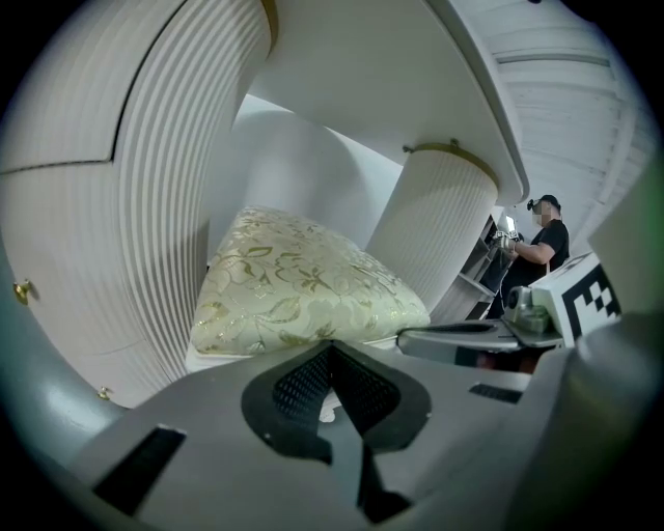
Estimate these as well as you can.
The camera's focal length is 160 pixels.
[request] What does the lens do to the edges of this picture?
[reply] Fisheye curving with dark corners
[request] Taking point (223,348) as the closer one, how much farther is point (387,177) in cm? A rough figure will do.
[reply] ~55 cm
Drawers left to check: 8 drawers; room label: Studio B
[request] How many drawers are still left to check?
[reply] 8 drawers
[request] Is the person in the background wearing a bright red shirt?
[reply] No, the person's shirt is black.
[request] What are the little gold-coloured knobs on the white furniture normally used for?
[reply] They are normally gripped to pull open a drawer or door.
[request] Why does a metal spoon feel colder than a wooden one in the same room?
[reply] Metal conducts heat away from your hand faster than wood does.
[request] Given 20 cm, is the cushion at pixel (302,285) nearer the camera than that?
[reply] Yes
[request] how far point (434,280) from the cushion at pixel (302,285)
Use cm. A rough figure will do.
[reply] ~36 cm
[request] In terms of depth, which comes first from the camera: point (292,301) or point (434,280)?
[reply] Point (292,301)
